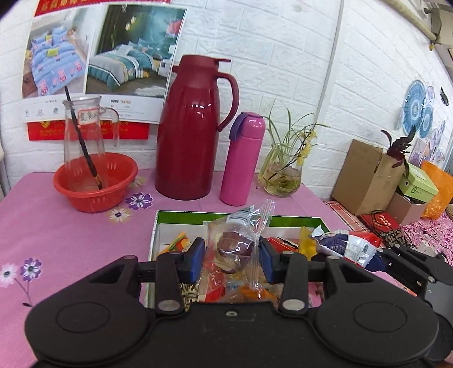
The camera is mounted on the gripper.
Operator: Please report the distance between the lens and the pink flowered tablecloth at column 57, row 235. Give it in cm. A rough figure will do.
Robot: 27 cm
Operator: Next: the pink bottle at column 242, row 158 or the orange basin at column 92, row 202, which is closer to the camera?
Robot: the orange basin
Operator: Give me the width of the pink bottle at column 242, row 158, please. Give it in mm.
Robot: 61 mm
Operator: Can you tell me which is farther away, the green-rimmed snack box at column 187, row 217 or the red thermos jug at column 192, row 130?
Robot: the red thermos jug
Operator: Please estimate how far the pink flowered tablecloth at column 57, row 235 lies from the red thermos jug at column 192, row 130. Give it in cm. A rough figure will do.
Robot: 32 cm
